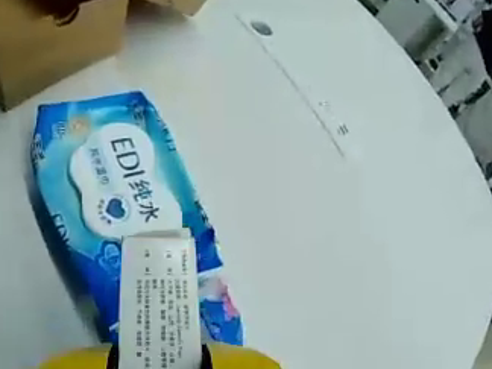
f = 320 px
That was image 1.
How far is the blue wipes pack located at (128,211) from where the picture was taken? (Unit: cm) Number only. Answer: 22.1
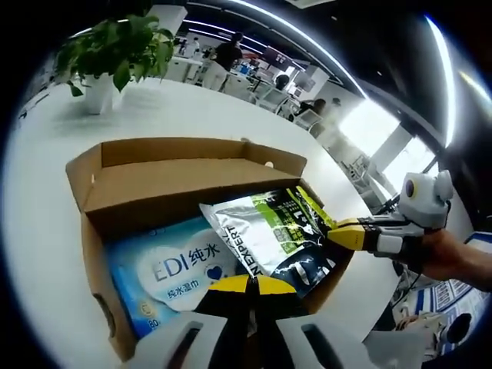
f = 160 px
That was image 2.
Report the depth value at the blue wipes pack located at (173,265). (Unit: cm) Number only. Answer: 13.5
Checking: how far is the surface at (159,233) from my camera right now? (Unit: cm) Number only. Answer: 14.5
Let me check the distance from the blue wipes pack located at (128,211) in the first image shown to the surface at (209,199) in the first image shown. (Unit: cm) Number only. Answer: 9.5
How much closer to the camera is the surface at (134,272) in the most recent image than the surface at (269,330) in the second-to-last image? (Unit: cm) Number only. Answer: 16.2
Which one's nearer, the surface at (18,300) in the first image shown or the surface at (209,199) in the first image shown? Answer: surface at (18,300) in the first image shown
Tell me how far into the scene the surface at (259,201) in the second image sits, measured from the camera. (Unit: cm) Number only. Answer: 17.0
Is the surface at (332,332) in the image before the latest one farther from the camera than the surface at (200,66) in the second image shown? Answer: No
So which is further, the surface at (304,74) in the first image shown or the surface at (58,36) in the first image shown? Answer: surface at (304,74) in the first image shown
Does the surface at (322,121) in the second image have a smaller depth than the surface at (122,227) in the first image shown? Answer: No
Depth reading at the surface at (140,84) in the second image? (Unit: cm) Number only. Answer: 45.5
